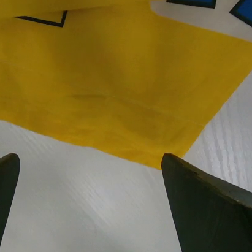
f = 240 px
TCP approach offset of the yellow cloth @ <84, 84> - 0.033 metres
